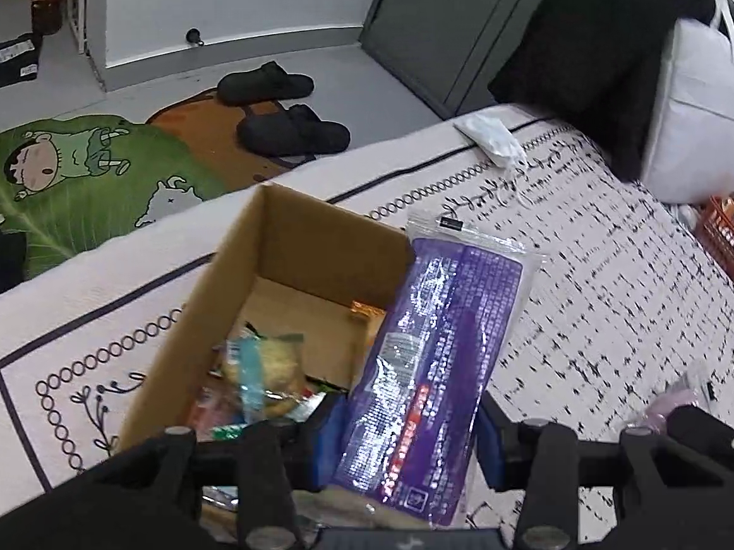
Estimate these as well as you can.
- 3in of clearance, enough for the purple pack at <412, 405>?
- yes
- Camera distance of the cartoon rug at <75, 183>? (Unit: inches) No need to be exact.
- 31in
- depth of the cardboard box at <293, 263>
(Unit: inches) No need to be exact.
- 13in
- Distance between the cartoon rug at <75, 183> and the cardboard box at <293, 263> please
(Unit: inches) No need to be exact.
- 32in
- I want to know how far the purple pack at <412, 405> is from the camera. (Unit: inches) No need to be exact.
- 5in
